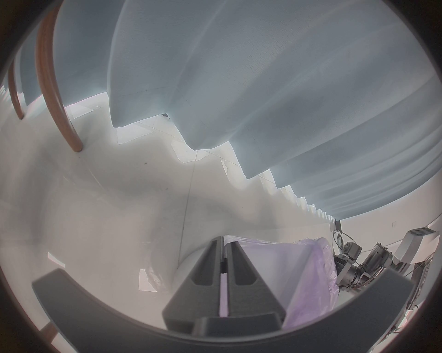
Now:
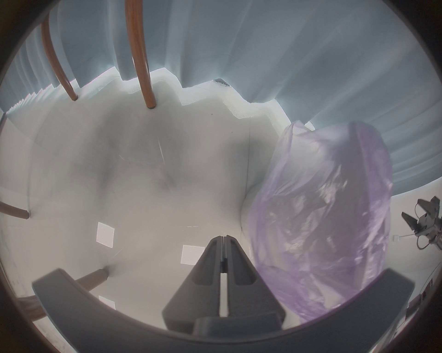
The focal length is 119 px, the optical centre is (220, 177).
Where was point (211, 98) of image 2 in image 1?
[150, 140]
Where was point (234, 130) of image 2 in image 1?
[170, 185]
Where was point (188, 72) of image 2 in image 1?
[120, 109]
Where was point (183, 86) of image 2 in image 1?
[114, 125]
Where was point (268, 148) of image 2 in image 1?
[211, 205]
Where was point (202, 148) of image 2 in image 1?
[127, 211]
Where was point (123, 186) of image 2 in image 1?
[53, 249]
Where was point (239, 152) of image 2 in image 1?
[173, 214]
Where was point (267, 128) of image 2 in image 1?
[214, 177]
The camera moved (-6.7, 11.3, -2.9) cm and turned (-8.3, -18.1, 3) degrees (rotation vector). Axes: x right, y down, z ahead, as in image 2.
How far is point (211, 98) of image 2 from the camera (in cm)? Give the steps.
Same point in image 1: (150, 140)
Lens distortion: too large to triangulate
Estimated depth: about 33.1 cm
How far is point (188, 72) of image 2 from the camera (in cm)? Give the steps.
Same point in image 1: (120, 109)
Lens distortion: too large to triangulate
Estimated depth: about 23.9 cm
